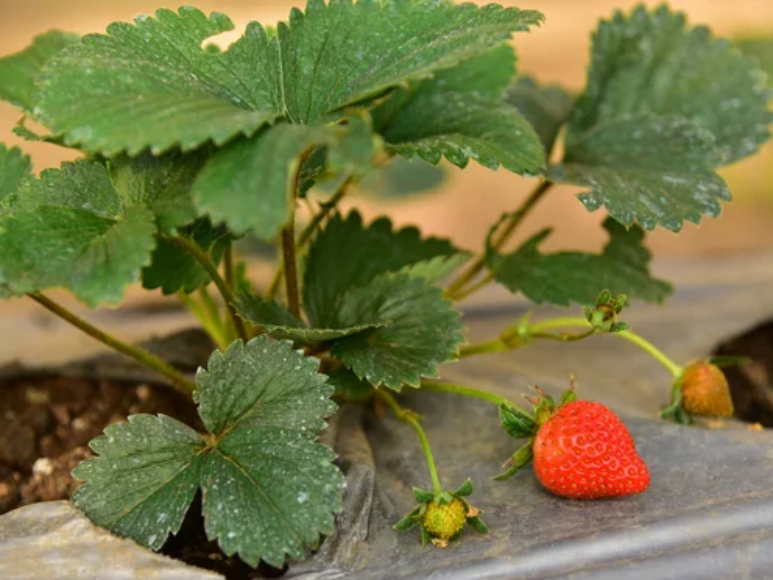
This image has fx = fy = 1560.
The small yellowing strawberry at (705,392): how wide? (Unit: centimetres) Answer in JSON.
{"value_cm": 1.7}
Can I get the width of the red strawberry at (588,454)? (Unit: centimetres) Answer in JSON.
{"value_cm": 2.9}
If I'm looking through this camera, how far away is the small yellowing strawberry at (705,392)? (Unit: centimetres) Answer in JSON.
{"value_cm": 51.0}
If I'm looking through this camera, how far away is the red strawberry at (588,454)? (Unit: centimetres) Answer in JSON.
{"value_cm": 45.8}
